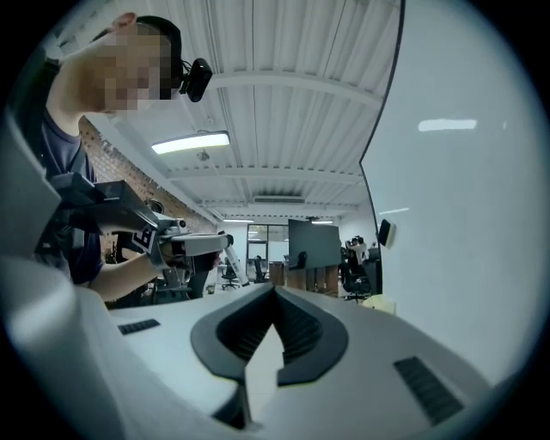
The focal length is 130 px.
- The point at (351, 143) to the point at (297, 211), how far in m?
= 2.79
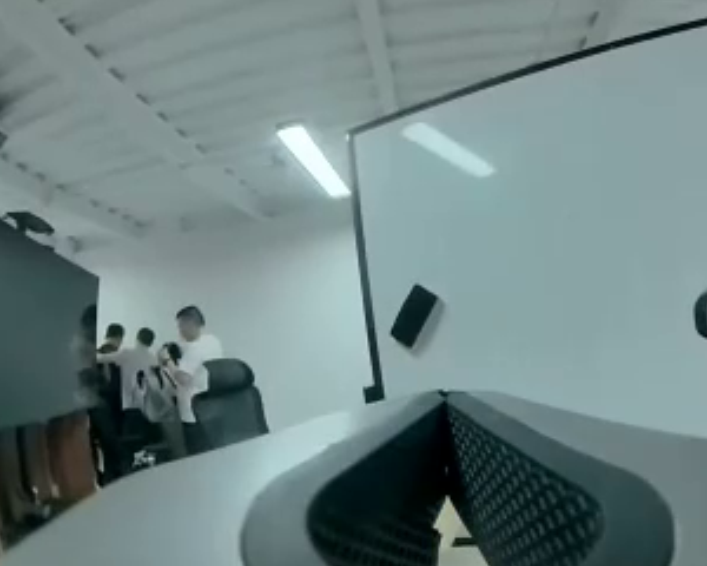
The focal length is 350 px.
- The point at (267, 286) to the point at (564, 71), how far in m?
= 3.81
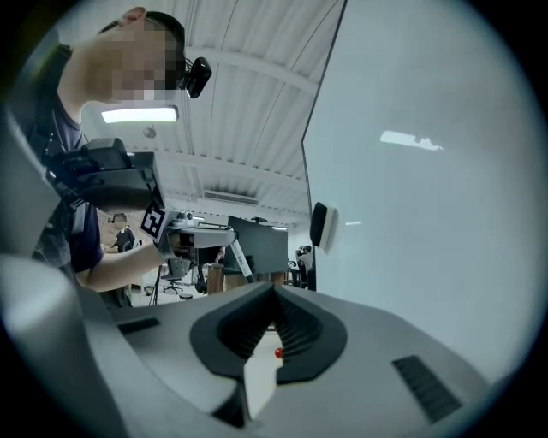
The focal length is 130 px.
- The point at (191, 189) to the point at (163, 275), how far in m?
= 2.71
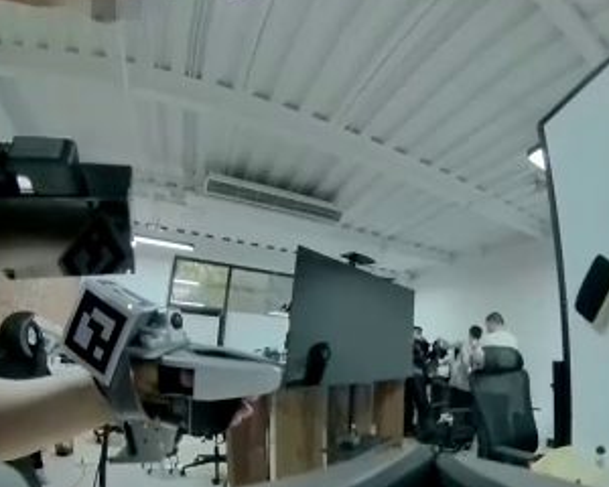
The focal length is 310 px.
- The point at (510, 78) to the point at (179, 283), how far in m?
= 4.42
